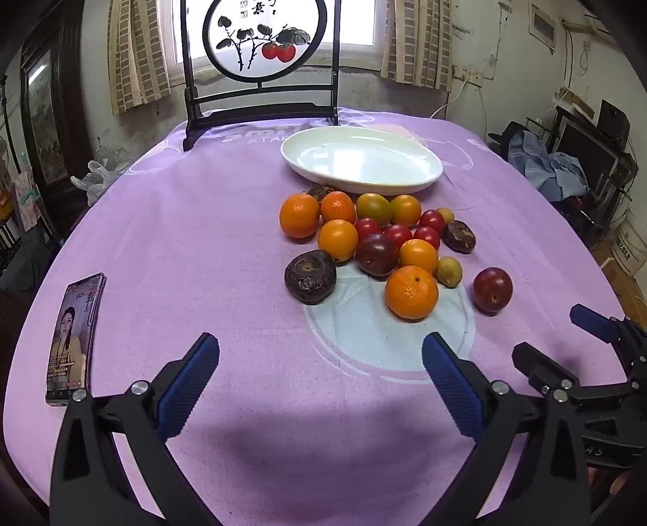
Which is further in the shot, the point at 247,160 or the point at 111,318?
the point at 247,160

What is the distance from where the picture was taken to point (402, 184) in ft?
0.89

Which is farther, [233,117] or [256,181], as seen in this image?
[233,117]

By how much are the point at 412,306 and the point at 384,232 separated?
0.09 metres

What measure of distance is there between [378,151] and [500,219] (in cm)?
24.6

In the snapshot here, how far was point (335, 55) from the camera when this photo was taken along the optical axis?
0.40 m

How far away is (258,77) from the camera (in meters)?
0.43

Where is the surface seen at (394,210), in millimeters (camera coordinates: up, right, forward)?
(63, 83, 265)

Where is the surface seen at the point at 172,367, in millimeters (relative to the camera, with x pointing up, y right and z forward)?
(-39, -56, 77)

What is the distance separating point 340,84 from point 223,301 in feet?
3.79

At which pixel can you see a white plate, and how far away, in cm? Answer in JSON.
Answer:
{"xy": [361, 161], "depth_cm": 38.1}

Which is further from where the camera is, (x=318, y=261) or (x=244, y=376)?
(x=318, y=261)

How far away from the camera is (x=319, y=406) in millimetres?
147

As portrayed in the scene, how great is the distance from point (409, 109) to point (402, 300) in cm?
122.6

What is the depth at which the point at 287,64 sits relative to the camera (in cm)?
39.3

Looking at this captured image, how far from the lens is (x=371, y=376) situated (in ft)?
0.53

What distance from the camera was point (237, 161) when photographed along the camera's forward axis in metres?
0.38

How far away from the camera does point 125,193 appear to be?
1.062 feet
